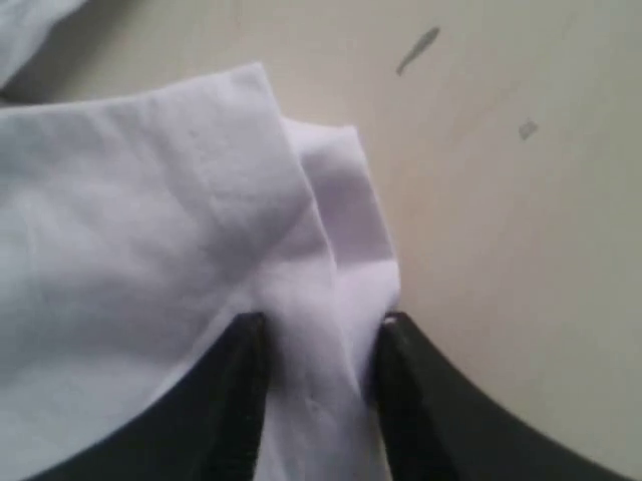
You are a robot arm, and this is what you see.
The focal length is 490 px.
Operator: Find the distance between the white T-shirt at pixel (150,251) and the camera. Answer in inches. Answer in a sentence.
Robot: The white T-shirt at pixel (150,251) appears at a camera distance of 4.7 in.
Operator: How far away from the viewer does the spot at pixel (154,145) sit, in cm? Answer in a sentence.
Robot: Along the camera's viewing axis, the spot at pixel (154,145) is 12.0 cm out.
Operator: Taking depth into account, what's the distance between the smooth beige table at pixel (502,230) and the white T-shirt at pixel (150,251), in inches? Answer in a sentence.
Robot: As the crow flies, the smooth beige table at pixel (502,230) to the white T-shirt at pixel (150,251) is 3.3 in.
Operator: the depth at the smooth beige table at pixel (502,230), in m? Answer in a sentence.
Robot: From where the picture was taken, the smooth beige table at pixel (502,230) is about 0.117 m away.
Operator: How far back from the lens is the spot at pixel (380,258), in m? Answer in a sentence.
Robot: Seen from the camera, the spot at pixel (380,258) lies at a depth of 0.121 m.
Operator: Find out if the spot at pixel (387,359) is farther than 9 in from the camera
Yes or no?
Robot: no
